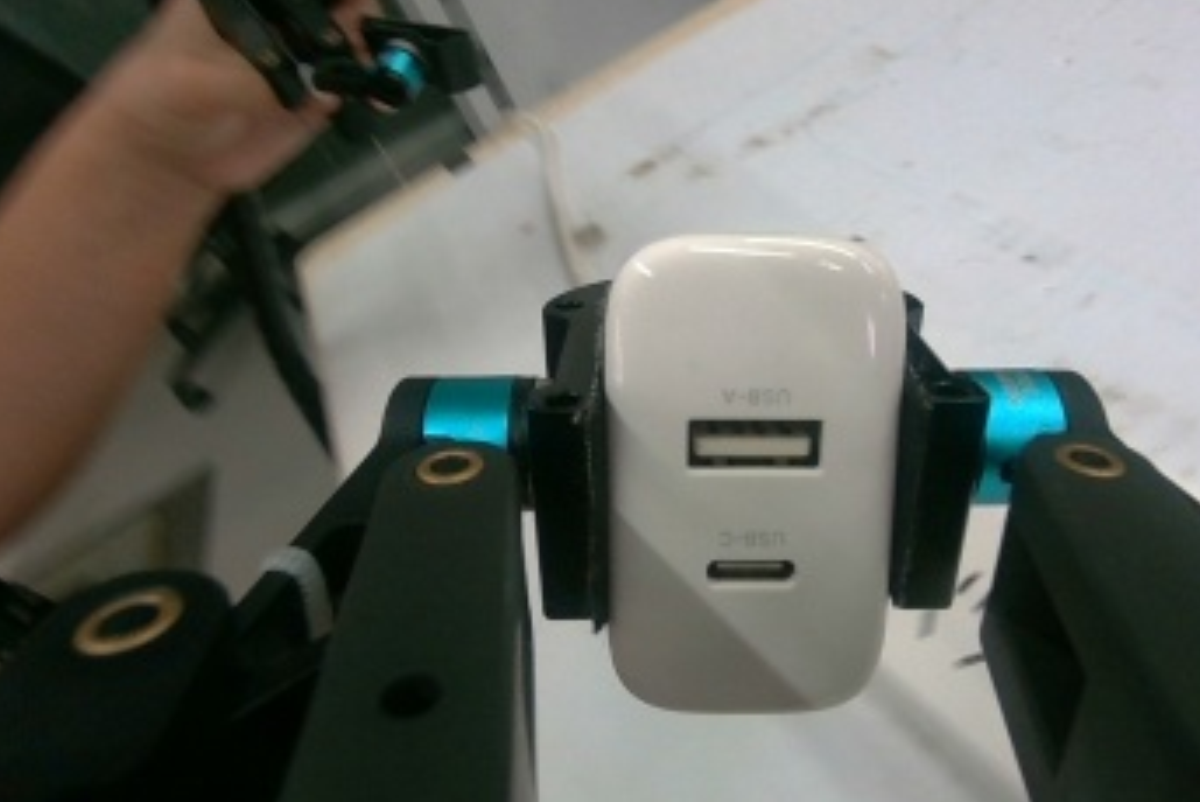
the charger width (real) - 3.3 centimetres
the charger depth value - 9.0 centimetres
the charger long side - 5.9 centimetres
